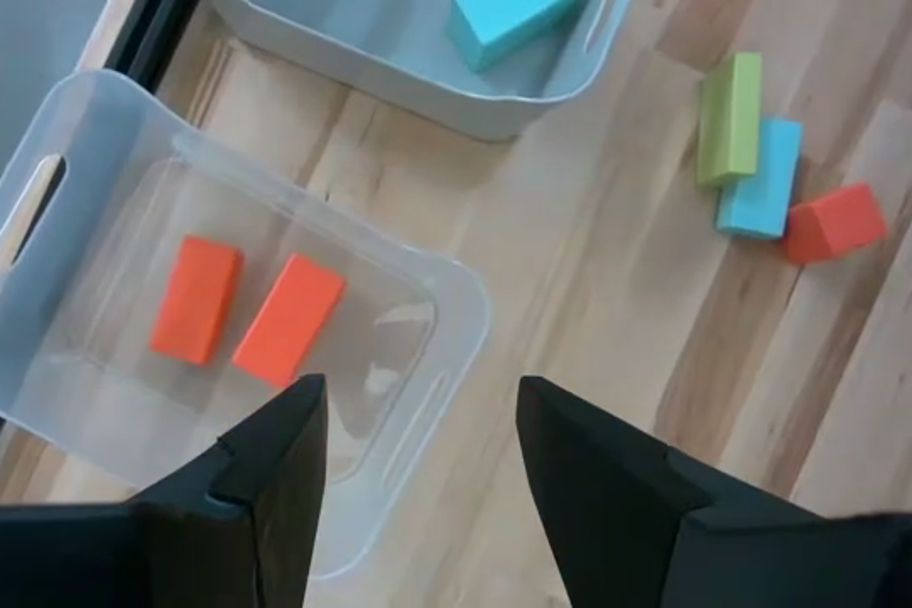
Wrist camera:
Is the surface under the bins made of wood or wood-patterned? Yes, it has a wood grain.
the red block located at (x=835, y=222) less than 14 centimeters from the end effector fingertips No
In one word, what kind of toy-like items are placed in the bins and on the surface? Blocks
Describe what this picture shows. Seen from above between two black gripper fingers, a wood-grain surface holds two plastic bins with colored blocks inside and a few more blocks lying loose on the right.
